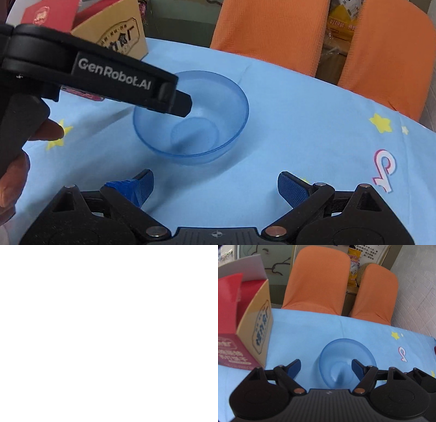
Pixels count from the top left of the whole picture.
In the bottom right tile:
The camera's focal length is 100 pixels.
A string stretched from the translucent blue bowl seen at <347, 354> to the light blue tablecloth seen at <306, 333> would measure 4 inches.
For the translucent blue bowl seen at <347, 354> versus the light blue tablecloth seen at <306, 333>, the deeper object is the light blue tablecloth.
The distance from the spot at <369, 341> to the spot at <307, 290> is 20 inches.
Out of the spot at <351, 361> and the spot at <254, 272>, closest to the camera is the spot at <254, 272>.
Of the spot at <256, 342> and the spot at <318, 302>, the one nearer the lens is the spot at <256, 342>.
